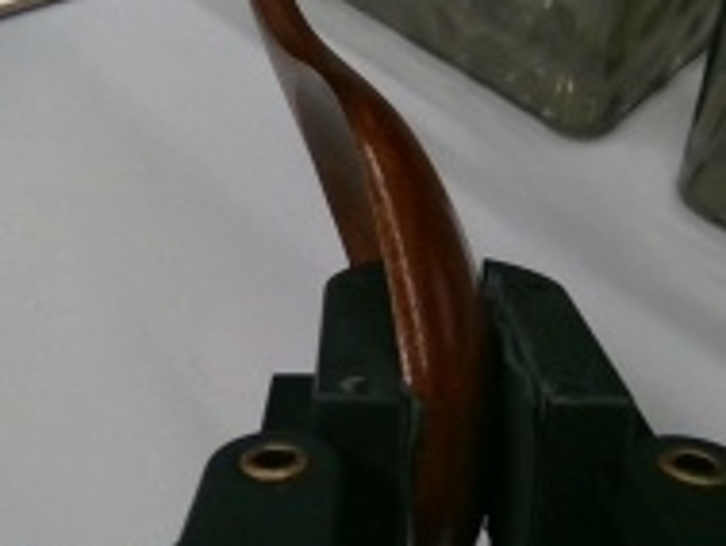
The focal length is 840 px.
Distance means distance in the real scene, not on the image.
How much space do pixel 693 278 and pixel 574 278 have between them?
1.04 inches

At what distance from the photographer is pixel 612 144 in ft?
0.711

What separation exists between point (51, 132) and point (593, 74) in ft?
0.502

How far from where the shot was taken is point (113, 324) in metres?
0.201

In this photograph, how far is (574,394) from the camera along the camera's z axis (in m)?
0.071

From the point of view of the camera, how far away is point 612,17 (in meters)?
0.192

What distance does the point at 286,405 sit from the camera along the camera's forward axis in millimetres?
84

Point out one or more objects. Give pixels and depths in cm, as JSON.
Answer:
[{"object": "wooden spoon", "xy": [386, 190], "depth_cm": 9.0}]

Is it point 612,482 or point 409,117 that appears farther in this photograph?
point 409,117

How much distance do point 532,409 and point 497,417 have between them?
0.010m

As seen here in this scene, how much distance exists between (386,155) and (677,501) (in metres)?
0.046

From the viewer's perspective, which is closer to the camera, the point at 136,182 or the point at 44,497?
the point at 44,497

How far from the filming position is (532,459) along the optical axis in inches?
2.85

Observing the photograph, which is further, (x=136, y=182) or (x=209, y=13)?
(x=209, y=13)

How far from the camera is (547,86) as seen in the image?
213mm

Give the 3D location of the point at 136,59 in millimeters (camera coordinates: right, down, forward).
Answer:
(-71, -67, 259)

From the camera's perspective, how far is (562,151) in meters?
0.217

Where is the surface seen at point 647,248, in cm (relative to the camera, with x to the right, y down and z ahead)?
(6.7, -0.6, 19.6)
